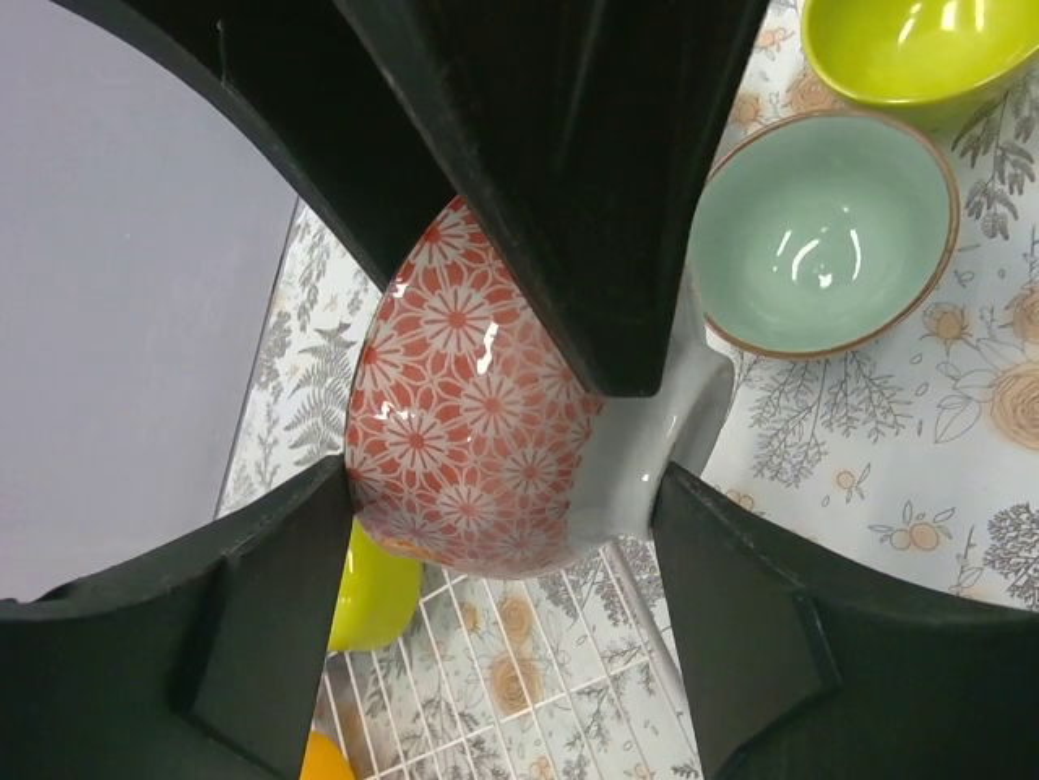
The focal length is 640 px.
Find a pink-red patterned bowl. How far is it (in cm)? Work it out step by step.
Pixel: (492, 470)
Endpoints: (365, 344), (653, 491)
Apparent size = sqrt((653 - 365)^2 + (491 - 344)^2) = 323 px
Physical size ≈ 6.7 cm
Distance from the camera = focal length * physical size / apparent size = 640 * 6.7 / 323 = 13.3 cm
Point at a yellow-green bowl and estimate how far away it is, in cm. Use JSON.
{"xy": [921, 60], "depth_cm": 31.5}
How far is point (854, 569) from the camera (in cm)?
8.4
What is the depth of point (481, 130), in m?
0.075
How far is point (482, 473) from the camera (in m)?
0.127
